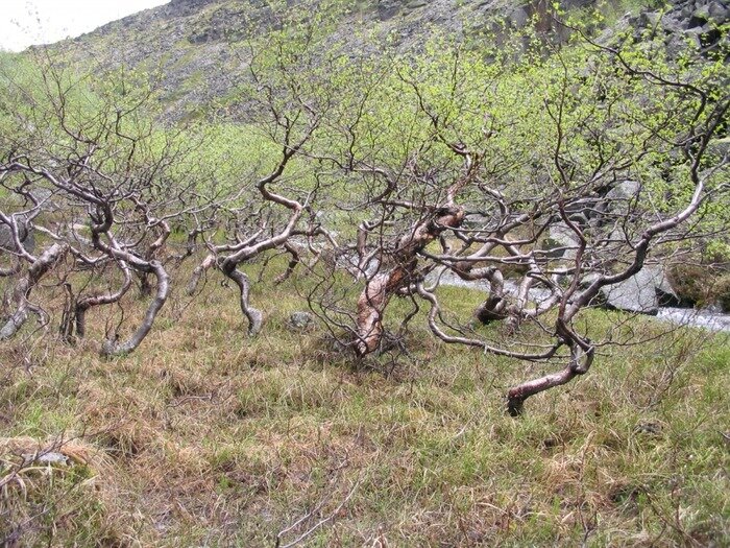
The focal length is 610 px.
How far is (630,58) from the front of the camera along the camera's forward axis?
11.4 metres

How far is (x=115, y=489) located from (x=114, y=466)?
50cm

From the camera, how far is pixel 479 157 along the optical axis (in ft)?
25.2

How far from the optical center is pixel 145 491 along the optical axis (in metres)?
4.37

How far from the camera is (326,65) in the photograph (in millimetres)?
13727

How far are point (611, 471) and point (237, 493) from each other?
2.72 metres

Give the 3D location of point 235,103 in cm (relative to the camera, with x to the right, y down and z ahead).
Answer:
(-402, -526, 1880)

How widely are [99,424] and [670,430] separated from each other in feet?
15.4

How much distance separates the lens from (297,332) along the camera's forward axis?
29.1ft

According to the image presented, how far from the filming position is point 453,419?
5.53m

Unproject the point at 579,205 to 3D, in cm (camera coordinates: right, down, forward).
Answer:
(437, -140, 1241)

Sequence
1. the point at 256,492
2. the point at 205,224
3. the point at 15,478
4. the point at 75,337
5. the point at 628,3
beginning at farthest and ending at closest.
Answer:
the point at 628,3 → the point at 205,224 → the point at 75,337 → the point at 256,492 → the point at 15,478

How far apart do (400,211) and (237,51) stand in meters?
4.61

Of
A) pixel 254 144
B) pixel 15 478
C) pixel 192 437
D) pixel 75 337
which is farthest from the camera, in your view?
pixel 254 144

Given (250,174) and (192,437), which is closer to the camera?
(192,437)

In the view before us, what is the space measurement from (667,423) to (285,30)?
899 cm

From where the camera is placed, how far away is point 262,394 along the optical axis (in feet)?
20.2

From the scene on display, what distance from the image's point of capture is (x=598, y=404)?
5613 mm

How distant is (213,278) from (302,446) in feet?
29.9

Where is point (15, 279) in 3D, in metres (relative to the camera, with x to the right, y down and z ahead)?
(-5.85, 0.09, 10.16)

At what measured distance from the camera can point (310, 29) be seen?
10.1 metres

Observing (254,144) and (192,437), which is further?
(254,144)

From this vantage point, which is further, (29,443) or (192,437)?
(192,437)
